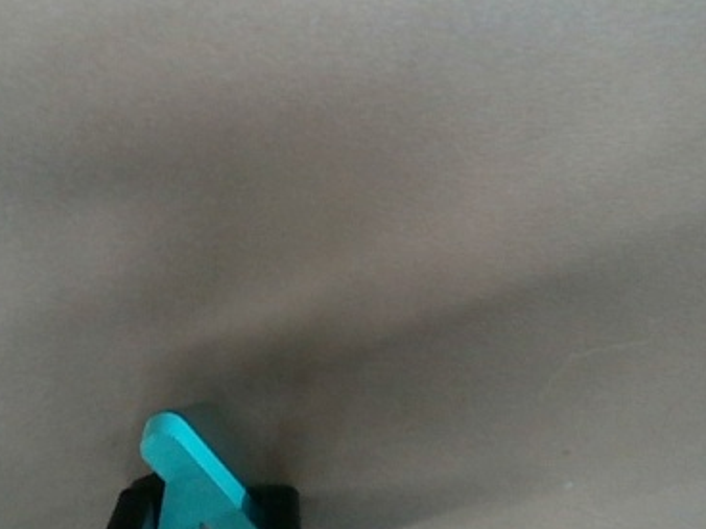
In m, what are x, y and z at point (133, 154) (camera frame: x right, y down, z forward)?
(-0.039, -0.020, 0.129)

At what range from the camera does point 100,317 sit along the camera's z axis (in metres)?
0.139

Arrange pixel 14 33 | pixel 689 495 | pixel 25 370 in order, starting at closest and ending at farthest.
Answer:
pixel 14 33, pixel 25 370, pixel 689 495

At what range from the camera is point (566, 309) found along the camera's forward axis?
0.148 meters

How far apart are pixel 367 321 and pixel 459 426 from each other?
0.030m

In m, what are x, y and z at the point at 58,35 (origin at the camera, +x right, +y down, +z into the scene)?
(-0.050, -0.039, 0.121)

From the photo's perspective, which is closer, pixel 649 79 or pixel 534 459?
pixel 649 79

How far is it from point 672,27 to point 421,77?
42 millimetres

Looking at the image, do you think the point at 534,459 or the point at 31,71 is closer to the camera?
the point at 31,71

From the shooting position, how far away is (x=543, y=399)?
0.154 m

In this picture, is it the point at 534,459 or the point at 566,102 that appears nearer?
the point at 566,102

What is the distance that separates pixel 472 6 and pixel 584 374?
0.074 metres

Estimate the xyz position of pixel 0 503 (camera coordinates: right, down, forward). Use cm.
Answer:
(-7.5, 5.1, 15.2)

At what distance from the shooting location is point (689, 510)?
167mm

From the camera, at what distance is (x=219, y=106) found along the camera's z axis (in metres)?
0.128

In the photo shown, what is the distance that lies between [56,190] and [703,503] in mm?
146

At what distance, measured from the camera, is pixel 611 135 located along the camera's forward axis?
0.137 metres

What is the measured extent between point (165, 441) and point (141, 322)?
0.024 m

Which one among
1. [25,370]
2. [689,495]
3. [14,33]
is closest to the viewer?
[14,33]

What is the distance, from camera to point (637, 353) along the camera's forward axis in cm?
15.2

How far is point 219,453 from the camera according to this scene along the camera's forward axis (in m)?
0.152

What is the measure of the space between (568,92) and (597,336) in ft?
0.156

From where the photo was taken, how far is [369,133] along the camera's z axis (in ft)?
0.434
